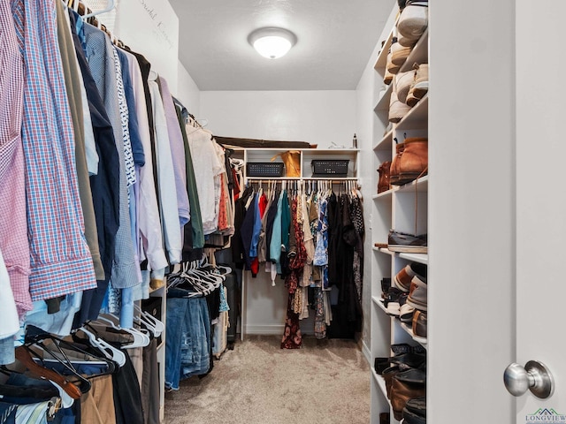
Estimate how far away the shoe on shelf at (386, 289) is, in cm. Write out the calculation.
Edge pixels: (384, 277), (384, 298)
True size ≈ 11.8 cm
Apparent size = 298 − 277 = 21 px
Focal length ≈ 350 px
Distance from the camera = focal length × true size / apparent size = 350 × 11.8 / 21 = 196.7 cm
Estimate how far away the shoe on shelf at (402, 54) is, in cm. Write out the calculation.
Edge pixels: (402, 45), (395, 65)
True size ≈ 9.3 cm
Apparent size = √((402 − 395)² + (65 − 45)²) = 21 px
Distance from the camera = focal length × true size / apparent size = 350 × 9.3 / 21 = 155.0 cm
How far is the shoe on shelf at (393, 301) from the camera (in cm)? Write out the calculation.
Edge pixels: (397, 288), (387, 314)
True size ≈ 12.9 cm
Apparent size = √((397 − 387)² + (314 − 288)²) = 28 px
Distance from the camera = focal length × true size / apparent size = 350 × 12.9 / 28 = 161.2 cm
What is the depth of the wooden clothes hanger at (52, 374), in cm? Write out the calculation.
Edge pixels: (15, 350), (80, 398)
True size ≈ 22.8 cm
Apparent size = √((80 − 15)² + (398 − 350)²) = 81 px
Distance from the camera = focal length × true size / apparent size = 350 × 22.8 / 81 = 98.5 cm
